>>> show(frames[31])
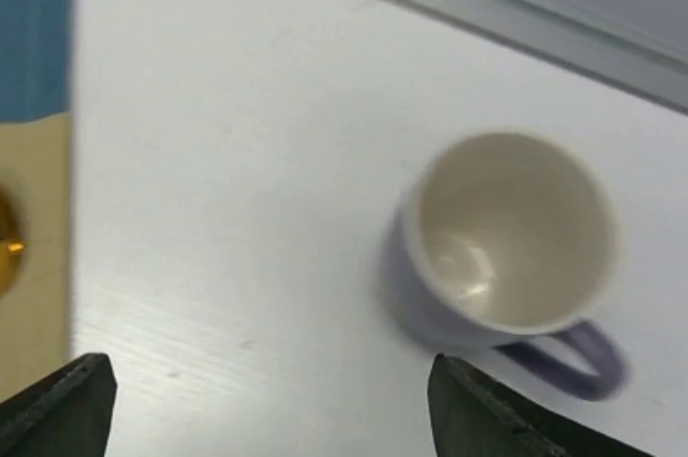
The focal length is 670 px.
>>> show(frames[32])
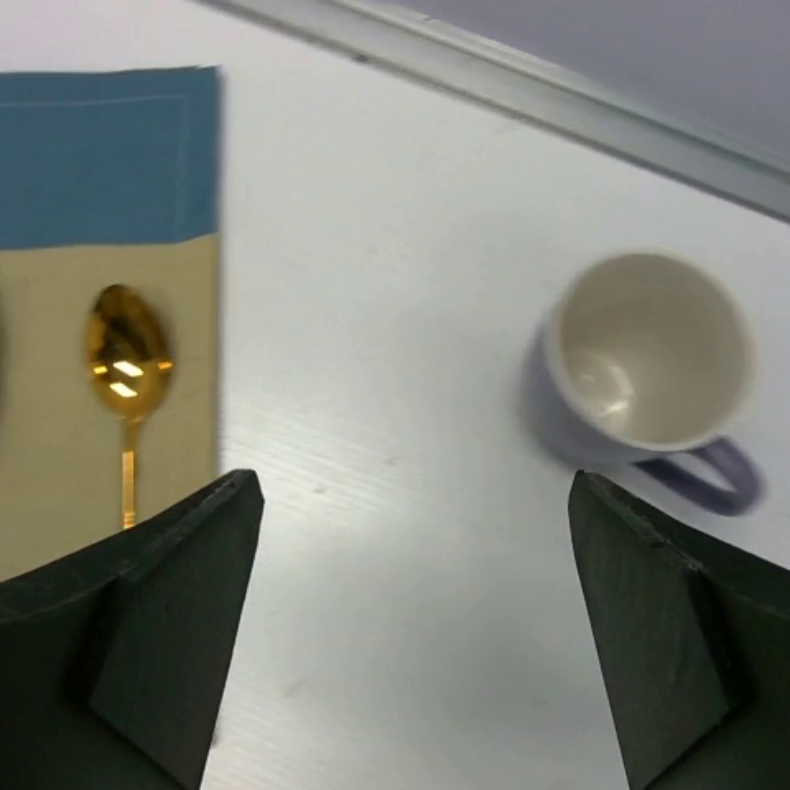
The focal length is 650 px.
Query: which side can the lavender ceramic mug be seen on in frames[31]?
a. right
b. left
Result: a.
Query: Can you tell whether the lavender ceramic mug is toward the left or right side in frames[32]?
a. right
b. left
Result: a.
